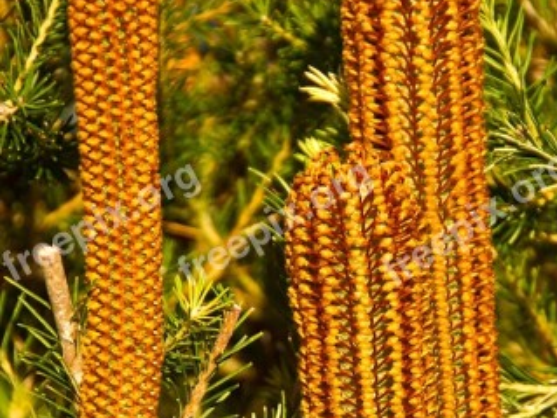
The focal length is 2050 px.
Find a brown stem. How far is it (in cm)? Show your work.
Location: (61, 306)
Opposite edges: (48, 245), (77, 383)
Apparent span = sqrt((77 - 48)^2 + (383 - 245)^2) = 141 px
Actual span: about 4.0 cm
Distance from the camera = focal length * actual span / apparent span = 2050 * 4.0 / 141 = 58.2 cm
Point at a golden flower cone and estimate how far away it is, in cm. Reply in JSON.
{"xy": [444, 174], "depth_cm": 55.9}
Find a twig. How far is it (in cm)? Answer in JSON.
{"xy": [192, 403], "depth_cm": 60.0}
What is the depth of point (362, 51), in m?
0.55
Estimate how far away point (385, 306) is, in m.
0.52
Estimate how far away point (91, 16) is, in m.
0.55
